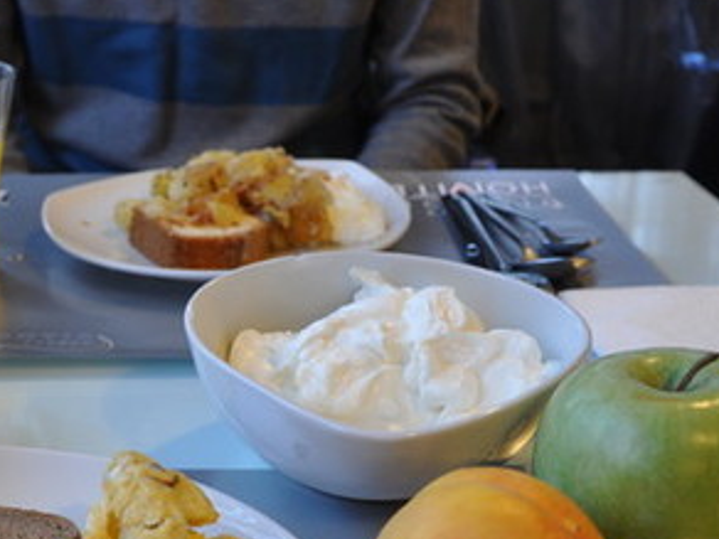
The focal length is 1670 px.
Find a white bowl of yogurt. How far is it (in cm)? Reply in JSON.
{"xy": [377, 365], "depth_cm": 61.3}
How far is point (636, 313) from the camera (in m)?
0.73
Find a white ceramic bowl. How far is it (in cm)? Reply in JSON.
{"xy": [348, 444], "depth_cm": 56.9}
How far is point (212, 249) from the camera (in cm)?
79.1
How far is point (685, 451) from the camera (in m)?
0.52
